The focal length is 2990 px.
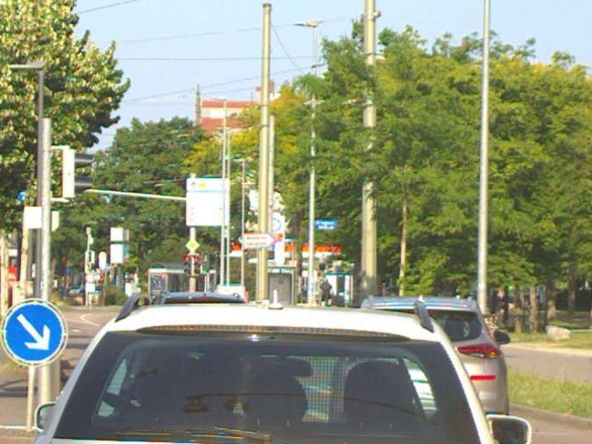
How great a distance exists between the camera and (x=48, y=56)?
1838 inches

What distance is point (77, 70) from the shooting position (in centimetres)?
4636

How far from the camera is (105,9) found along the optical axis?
155 ft

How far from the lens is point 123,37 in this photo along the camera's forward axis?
46725 millimetres
